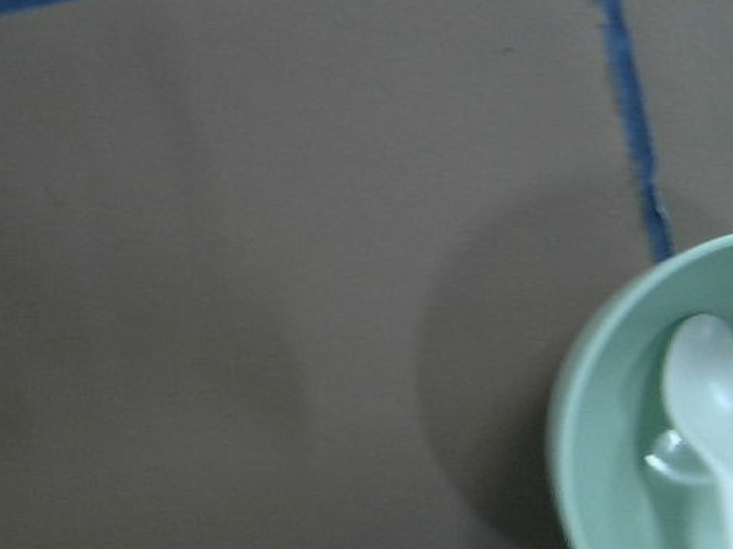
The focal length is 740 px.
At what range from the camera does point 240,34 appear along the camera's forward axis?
246mm

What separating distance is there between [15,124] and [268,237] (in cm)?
9.0

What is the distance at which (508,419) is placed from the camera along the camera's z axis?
256 millimetres

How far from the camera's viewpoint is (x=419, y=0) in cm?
25.1

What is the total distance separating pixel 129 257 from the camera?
9.65 inches

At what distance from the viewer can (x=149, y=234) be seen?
24.6 centimetres

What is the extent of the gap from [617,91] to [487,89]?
1.79 inches

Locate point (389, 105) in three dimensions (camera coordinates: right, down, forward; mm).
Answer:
(8, -57, 251)

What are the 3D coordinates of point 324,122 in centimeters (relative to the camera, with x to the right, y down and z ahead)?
(-1.4, -5.1, 24.9)

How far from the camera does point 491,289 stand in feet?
0.838

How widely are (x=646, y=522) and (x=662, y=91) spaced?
148 millimetres

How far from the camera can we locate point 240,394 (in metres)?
0.249

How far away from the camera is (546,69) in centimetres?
25.5

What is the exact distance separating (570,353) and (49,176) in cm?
18.5

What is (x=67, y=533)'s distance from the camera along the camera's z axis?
246 mm

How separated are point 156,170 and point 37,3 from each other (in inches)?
2.55

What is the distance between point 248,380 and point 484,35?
14.1 cm

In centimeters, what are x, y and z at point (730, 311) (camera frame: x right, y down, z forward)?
(12.1, 1.2, 24.6)
